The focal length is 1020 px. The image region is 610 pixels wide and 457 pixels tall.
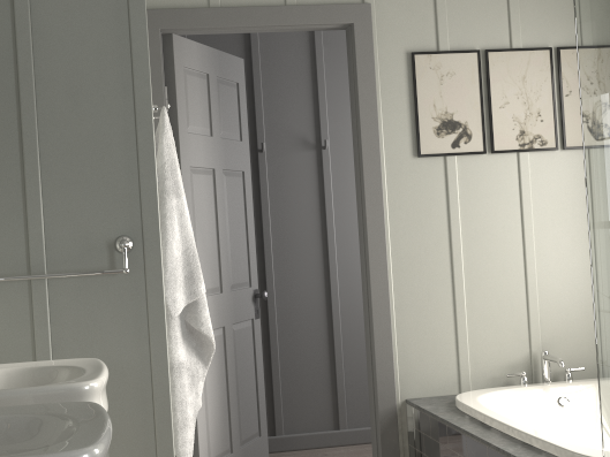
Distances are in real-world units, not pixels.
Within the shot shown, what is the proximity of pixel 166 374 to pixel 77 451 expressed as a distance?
1.61m

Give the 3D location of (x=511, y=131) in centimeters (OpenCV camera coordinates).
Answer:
(91, -43, 457)

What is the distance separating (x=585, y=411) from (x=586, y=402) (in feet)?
0.15

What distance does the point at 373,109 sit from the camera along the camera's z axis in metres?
4.43

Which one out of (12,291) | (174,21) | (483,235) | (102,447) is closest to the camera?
(102,447)

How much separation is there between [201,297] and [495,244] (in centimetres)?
165

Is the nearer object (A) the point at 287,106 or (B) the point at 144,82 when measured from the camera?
(B) the point at 144,82

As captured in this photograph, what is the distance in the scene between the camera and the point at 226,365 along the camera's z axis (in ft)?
15.3

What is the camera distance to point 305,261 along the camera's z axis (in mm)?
5724

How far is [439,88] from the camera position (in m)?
4.50

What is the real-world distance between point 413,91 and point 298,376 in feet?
6.39

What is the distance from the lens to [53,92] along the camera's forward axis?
3189mm

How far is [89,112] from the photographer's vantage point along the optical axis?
3210mm

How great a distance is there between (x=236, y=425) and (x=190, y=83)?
1589 millimetres

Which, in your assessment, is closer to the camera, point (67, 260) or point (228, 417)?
point (67, 260)

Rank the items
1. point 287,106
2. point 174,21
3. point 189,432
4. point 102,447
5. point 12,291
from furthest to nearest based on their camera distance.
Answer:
point 287,106, point 174,21, point 189,432, point 12,291, point 102,447

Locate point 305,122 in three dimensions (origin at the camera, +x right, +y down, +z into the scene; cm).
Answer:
(0, -60, 573)

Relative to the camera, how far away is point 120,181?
323cm

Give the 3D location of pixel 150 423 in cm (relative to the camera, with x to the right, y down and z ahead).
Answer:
(-49, 62, 324)

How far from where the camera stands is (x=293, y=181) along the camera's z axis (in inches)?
225

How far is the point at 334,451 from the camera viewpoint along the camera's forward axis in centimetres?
560

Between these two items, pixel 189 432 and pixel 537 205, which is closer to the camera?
pixel 189 432

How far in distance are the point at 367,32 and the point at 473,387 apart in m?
1.62
